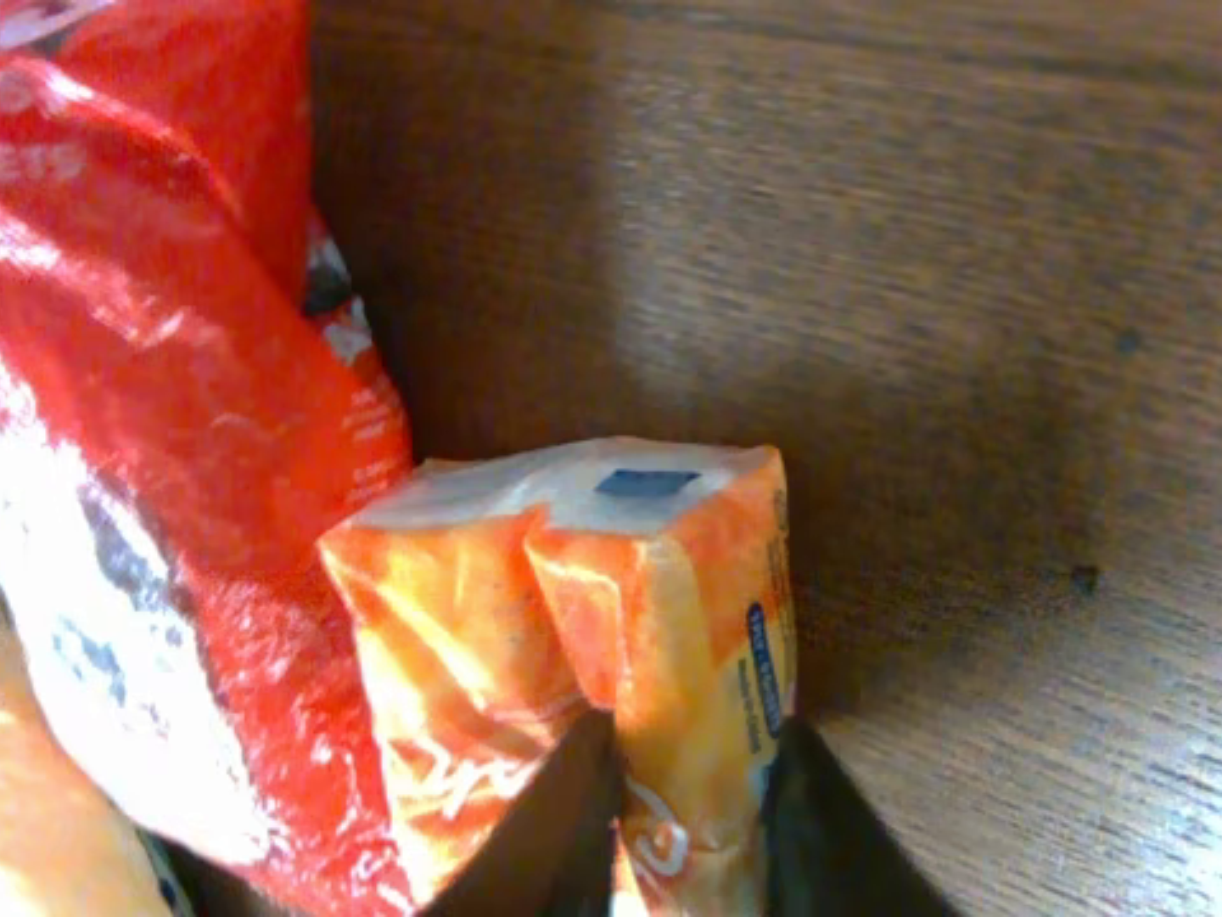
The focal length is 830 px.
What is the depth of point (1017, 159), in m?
0.07
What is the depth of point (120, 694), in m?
0.12
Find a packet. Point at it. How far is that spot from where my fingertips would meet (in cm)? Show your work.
Where the fingertips would meet: at (688, 759), depth ≈ 9.5 cm
Packet: at (558, 574), depth ≈ 8.0 cm
Ahead = object depth - fingertip depth = 8.0 - 9.5 = -1.5 cm
Right of the fingertips ≈ -1.3 cm
Down from the fingertips ≈ -2.3 cm
Straight-line distance = √(ahead² + right² + down²) = √((-1.5)² + (-1.3)² + (-2.3)²) = 3.0 cm
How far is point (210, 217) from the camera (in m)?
0.09
